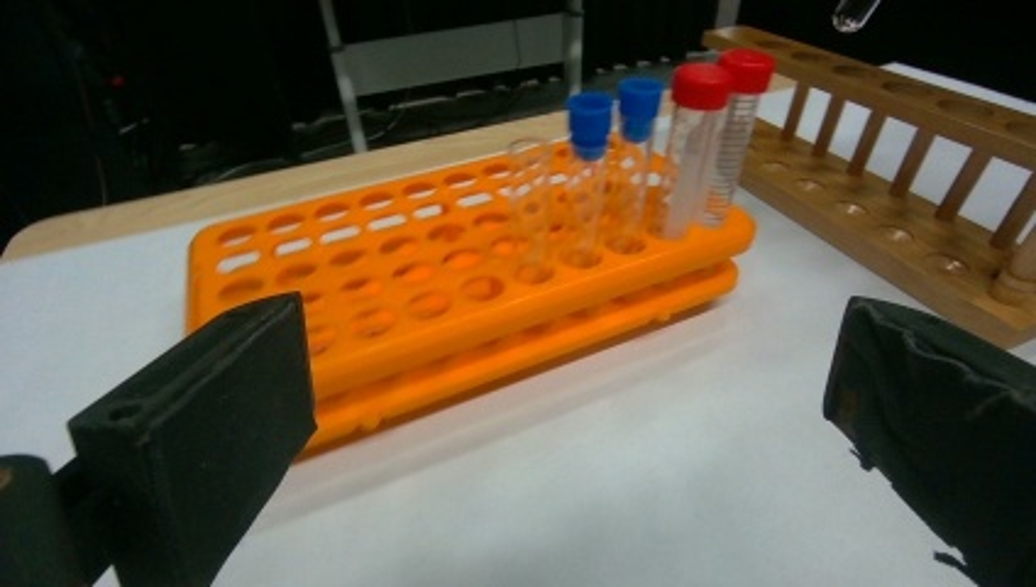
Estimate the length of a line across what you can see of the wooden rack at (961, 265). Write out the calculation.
True span ≈ 9.4 cm
Endpoints: (848, 253), (904, 76)
Span in pixels = √((904 - 848)² + (253 - 76)²) = 186 px
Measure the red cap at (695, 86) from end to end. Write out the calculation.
True span ≈ 1.9 cm
Endpoints: (673, 86), (729, 86)
Span in pixels = 729 - 673 = 56 px
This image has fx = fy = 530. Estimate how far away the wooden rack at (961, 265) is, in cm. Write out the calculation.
Depth = focal length × true span / span in pixels = 530 × 9.4 / 186 = 26.8 cm
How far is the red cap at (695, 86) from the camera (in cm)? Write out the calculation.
Depth = focal length × true span / span in pixels = 530 × 1.9 / 56 = 18.0 cm
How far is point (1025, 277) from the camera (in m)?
0.236
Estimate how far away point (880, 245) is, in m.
0.282
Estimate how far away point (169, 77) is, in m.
1.629
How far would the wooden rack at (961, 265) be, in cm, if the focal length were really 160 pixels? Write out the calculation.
Depth = focal length × true span / span in pixels = 160 × 9.4 / 186 = 8.1 cm
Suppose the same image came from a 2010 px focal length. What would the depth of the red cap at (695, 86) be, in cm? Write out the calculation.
Depth = focal length × true span / span in pixels = 2010 × 1.9 / 56 = 68.2 cm
